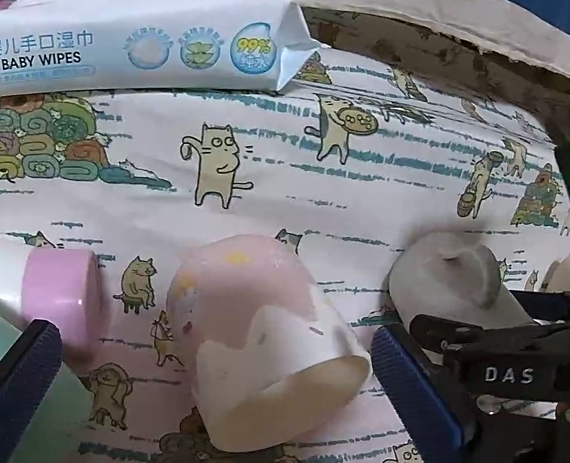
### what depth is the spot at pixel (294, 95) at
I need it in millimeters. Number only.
200

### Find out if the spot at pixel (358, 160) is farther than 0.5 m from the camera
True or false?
false

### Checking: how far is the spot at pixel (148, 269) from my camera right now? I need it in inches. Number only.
8.9

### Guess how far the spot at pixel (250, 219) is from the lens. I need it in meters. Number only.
0.224

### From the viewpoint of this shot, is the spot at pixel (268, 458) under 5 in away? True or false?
false

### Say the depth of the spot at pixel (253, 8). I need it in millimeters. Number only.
151

